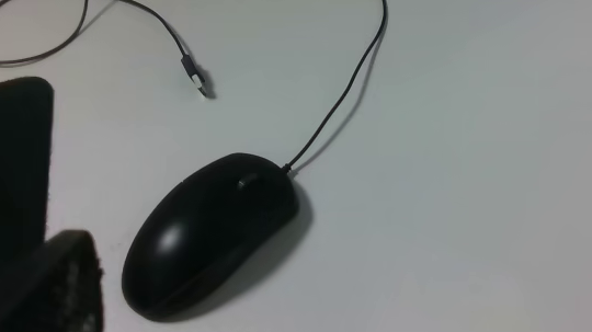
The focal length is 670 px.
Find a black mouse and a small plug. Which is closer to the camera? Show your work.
Black mouse: pixel (215, 218), depth ~ 37.2 cm
Small plug: pixel (189, 64), depth ~ 47.7 cm
Depths: 37.2 < 47.7
Answer: black mouse
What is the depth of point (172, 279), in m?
0.360
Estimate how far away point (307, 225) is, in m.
0.409
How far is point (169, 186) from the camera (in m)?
0.430
